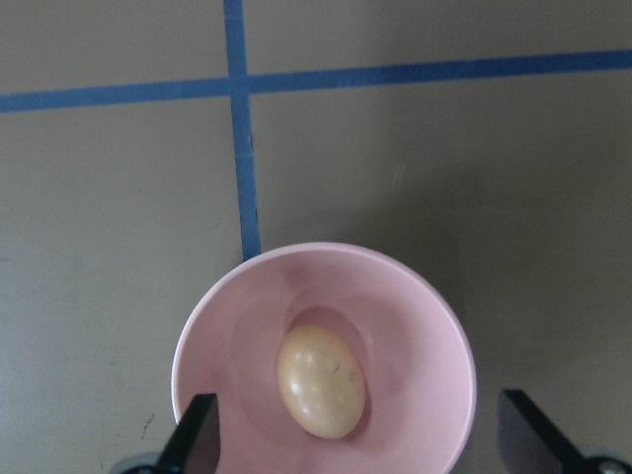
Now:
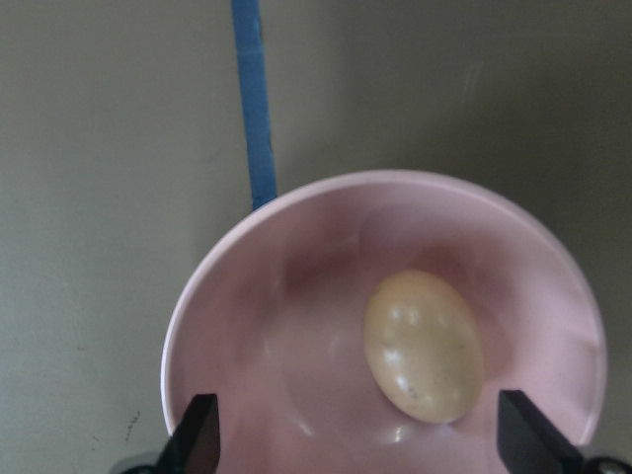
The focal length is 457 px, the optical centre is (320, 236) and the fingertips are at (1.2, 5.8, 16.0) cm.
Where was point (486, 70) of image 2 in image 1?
[409, 169]
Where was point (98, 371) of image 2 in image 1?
[124, 381]
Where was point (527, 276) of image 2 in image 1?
[411, 322]
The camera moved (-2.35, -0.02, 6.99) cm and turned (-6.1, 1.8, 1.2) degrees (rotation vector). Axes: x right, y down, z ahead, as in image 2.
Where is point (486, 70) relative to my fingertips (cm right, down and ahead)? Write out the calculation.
In image 1: (409, 169)
Lens distortion: small
With the camera's turn undone = (409, 169) rotated by (6.1, -1.8, -1.2) degrees = (394, 117)
Parallax in x = 394 − 486 = -92 px
Pixels from centre = 394 − 320 = 74 px
Depth = (focal length × move right − pixels from centre × move ahead) / parallax = (457 × (-2.35) − 74 × 6.99) / (-92) = (-1073.95 − 517.26) / (-92) = -1591.21 / (-92) = 17.3 cm
Right of the camera = (x − centre x) × depth / focal length = (486 − 320) × 17.3 / 457 = 6.3 cm
Down from the camera = (y − centre y) × depth / focal length = (70 − 236) × 17.3 / 457 = -6.3 cm
Offset = (right, down, depth) − fingertips = (6.3, -6.3, 17.3) − (1.2, 5.8, 16.0) = (5.1, -12.1, 1.3) cm
Between the fingers? no
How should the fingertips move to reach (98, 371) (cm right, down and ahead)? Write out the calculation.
In image 1: (124, 381)
Lens distortion: small
With the camera's turn undone = (124, 381) rotated by (6.1, -1.8, -1.2) degrees = (115, 335)
Parallax in y = 335 − 371 = -36 px
Pixels from centre = 335 − 236 = 99 px
Depth = (focal length × move down − pixels from centre × move ahead) / parallax = (457 × (-0.02) − 99 × 6.99) / (-36) = (-9.14 − 692.01) / (-36) = -701.15 / (-36) = 19.5 cm
Right of the camera = (x − centre x) × depth / focal length = (98 − 320) × 19.5 / 457 = -9.5 cm
Down from the camera = (y − centre y) × depth / focal length = (371 − 236) × 19.5 / 457 = 5.8 cm
Offset = (right, down, depth) − fingertips = (-9.5, 5.8, 19.5) − (1.2, 5.8, 16.0) = (-10.7, 0.0, 3.5) cm
Between the fingers? no
